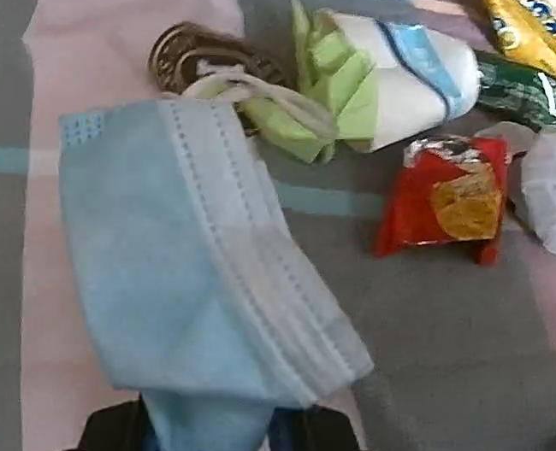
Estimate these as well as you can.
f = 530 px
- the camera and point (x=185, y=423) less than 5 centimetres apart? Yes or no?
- No.
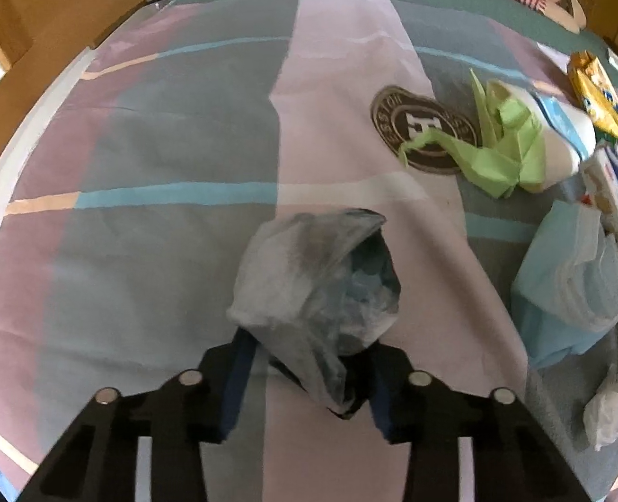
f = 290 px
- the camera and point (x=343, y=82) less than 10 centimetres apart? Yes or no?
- No.
